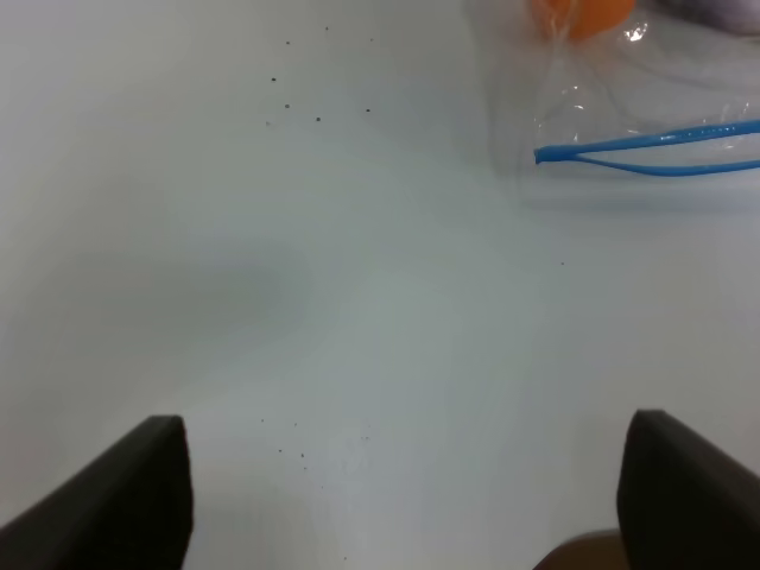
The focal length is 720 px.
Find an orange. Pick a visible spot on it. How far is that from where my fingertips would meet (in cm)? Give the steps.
Where the fingertips would meet: pixel (406, 465), depth ≈ 12.4 cm
Orange: pixel (584, 18), depth ≈ 35.3 cm
Forward = object depth - fingertip depth = 35.3 - 12.4 = 22.9 cm
Right of the fingertips ≈ 9.3 cm
Down from the fingertips ≈ -16.2 cm
Straight-line distance = √(forward² + right² + down²) = √(22.9² + 9.3² + (-16.2)²) = 29.6 cm
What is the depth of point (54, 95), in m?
0.350
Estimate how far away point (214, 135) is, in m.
0.347
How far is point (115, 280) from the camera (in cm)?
33.0
